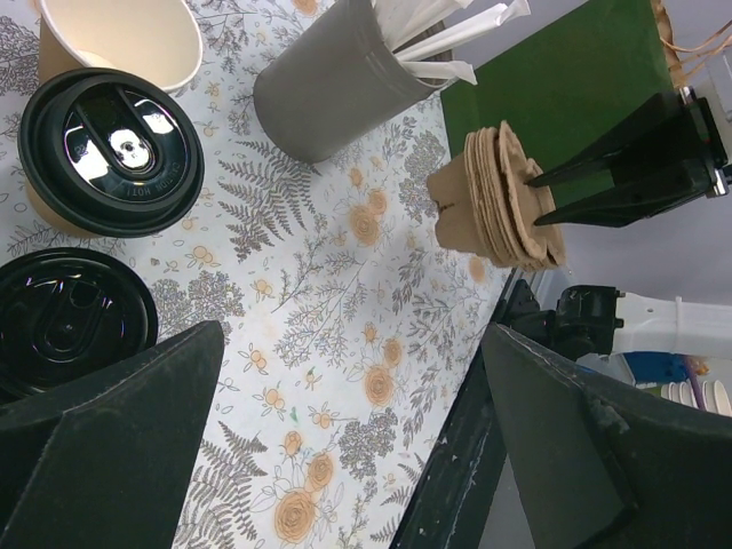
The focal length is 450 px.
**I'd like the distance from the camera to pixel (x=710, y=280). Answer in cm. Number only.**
76.3

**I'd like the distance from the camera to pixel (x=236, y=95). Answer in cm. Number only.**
41.1

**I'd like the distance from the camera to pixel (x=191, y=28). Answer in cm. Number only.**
28.6

